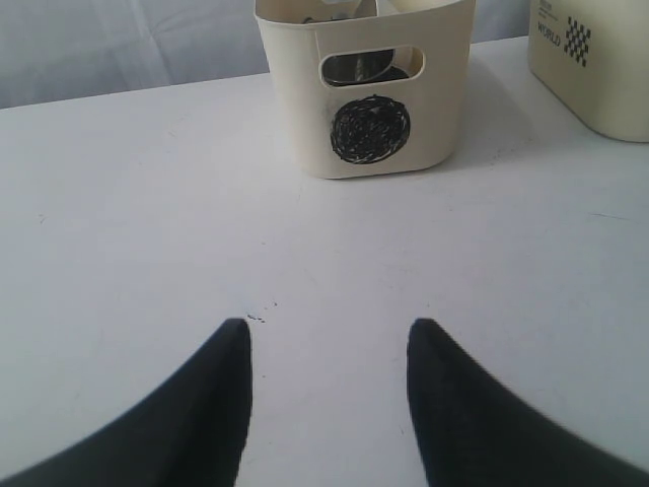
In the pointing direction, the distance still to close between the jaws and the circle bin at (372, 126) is 30.7 cm.
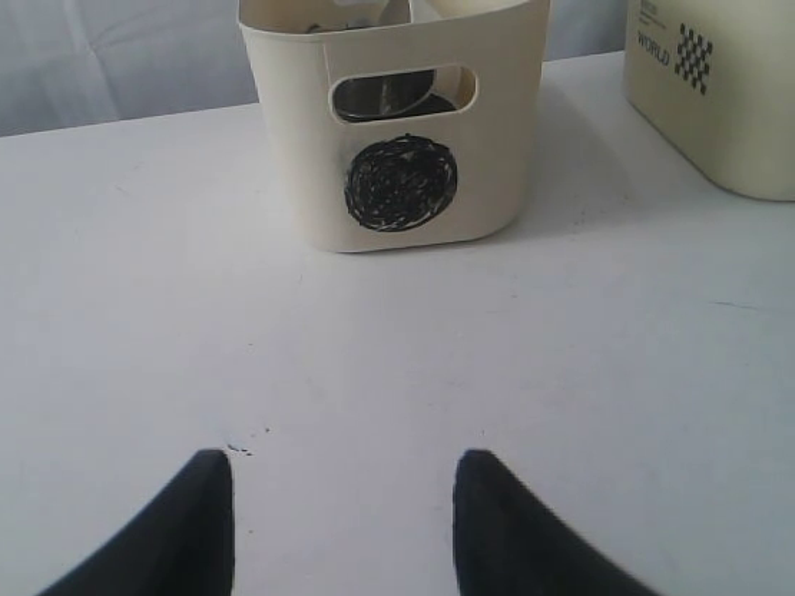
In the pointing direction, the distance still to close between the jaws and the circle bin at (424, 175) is 30.8 cm.
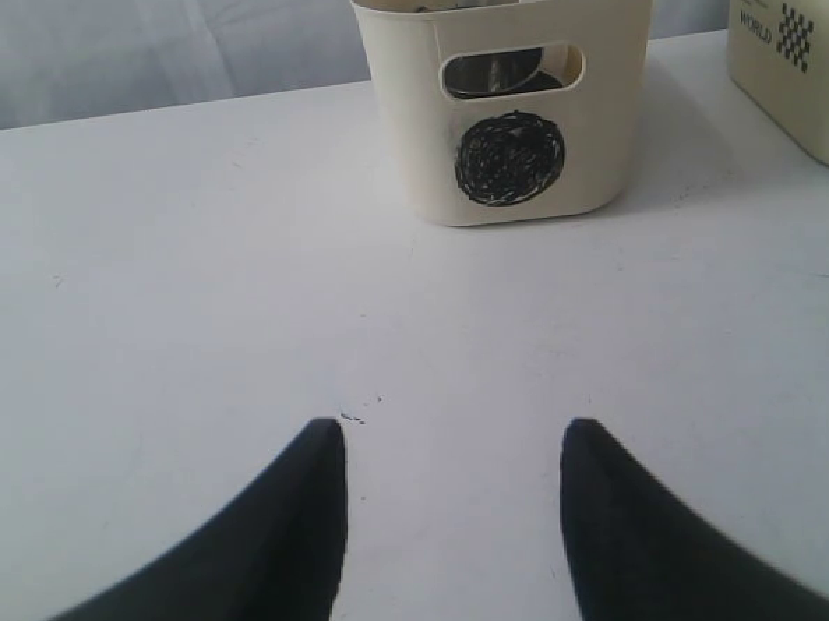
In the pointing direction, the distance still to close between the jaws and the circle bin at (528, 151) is 30.8 cm.
